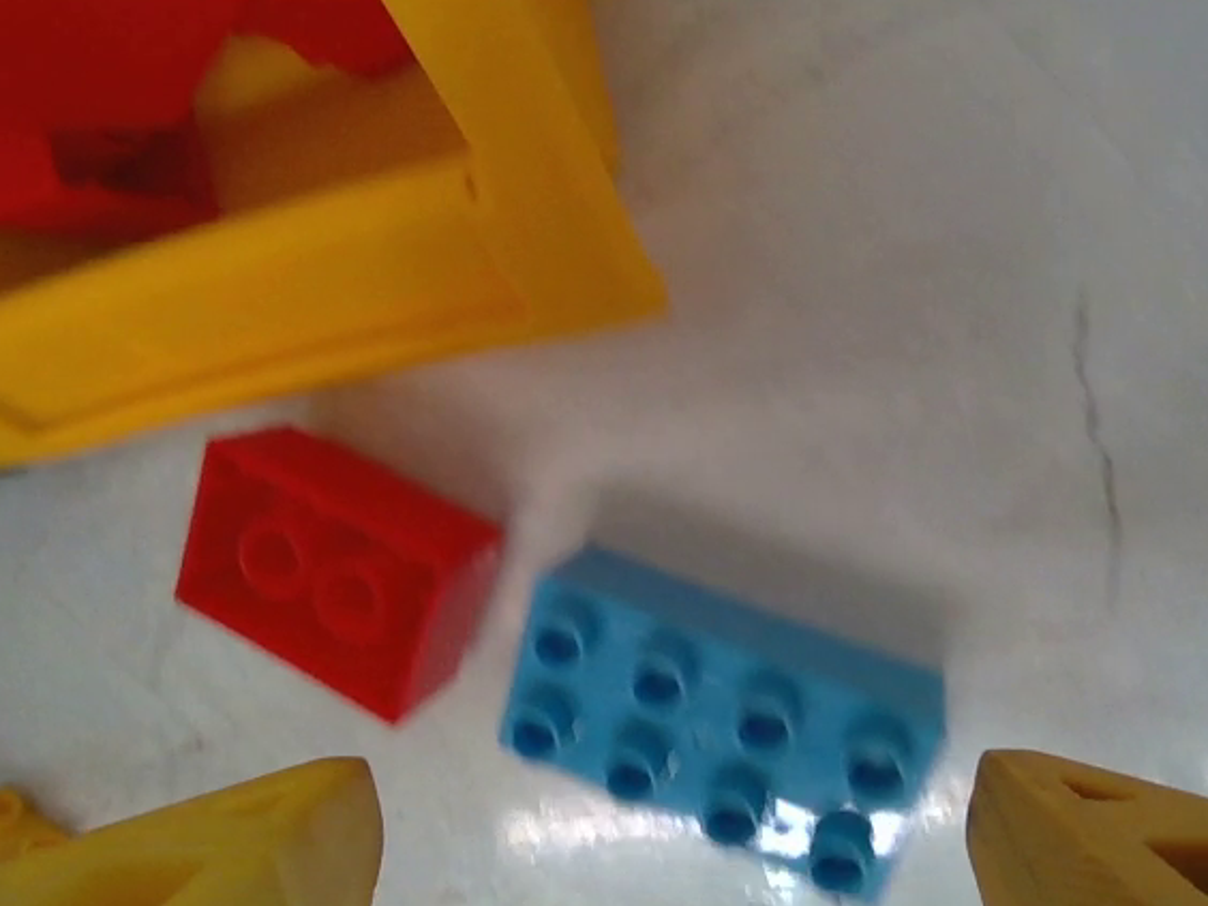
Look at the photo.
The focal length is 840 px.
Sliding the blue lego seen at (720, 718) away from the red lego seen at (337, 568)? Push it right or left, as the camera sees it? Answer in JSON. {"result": "right"}
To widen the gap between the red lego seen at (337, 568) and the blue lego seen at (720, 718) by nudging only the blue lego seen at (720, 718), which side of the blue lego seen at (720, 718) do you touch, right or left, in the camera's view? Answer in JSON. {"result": "left"}
